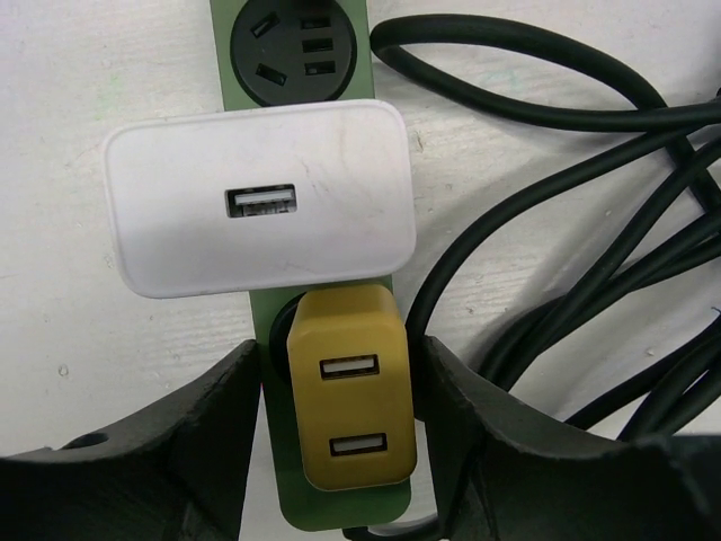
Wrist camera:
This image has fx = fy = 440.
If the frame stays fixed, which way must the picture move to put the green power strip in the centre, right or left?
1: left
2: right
2
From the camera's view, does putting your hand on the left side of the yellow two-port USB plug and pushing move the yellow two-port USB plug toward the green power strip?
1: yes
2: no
2
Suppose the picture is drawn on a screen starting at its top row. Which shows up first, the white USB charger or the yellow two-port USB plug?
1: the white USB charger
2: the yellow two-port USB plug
1
